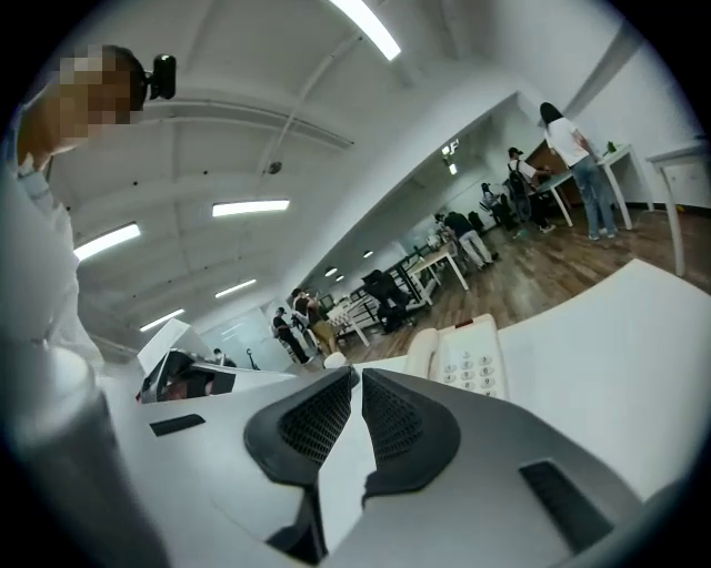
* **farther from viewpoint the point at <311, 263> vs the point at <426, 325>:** the point at <311, 263>
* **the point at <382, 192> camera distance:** 2.65 m
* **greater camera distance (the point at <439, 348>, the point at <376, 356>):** the point at <376, 356>
